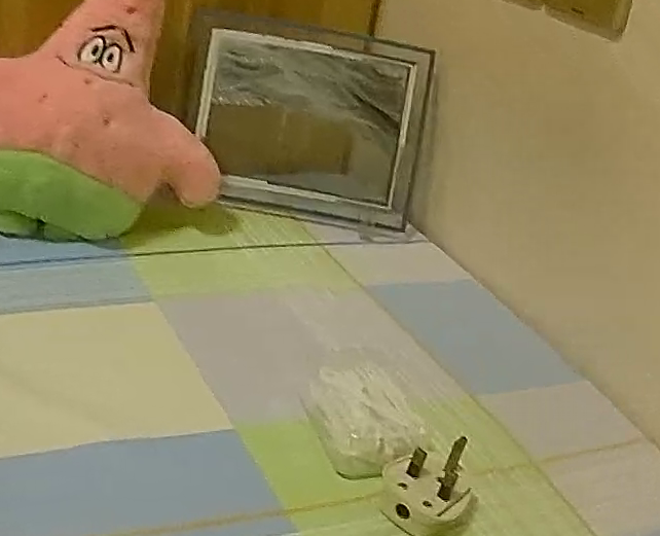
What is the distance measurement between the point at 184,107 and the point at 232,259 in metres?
0.172

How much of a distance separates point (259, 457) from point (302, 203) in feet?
1.086

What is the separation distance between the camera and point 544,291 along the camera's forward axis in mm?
617

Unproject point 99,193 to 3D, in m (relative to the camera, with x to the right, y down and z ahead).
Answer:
(-0.172, -0.059, 0.565)

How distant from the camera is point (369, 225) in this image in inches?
28.03

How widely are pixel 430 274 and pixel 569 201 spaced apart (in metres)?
0.143

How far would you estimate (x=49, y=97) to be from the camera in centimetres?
54.0

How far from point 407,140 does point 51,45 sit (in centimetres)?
31.8

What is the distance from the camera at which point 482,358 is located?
1.845ft

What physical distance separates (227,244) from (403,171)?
178mm

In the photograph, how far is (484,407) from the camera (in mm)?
509

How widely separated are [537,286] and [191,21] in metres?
0.381

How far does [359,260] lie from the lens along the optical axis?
663mm

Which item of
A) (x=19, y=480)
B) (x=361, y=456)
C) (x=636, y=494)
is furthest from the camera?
(x=636, y=494)

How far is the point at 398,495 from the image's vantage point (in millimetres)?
389

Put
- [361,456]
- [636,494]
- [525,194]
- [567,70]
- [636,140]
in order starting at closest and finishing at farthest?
[361,456]
[636,494]
[636,140]
[567,70]
[525,194]

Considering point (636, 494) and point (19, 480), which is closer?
point (19, 480)

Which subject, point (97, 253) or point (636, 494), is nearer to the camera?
point (636, 494)

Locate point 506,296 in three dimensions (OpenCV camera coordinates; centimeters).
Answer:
(15.3, 2.1, 65.7)

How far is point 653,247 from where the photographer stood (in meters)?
0.522

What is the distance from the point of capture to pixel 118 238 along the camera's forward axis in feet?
2.011

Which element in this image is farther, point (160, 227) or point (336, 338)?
point (160, 227)

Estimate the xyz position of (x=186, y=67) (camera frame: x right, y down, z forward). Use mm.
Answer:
(-126, -189, 690)
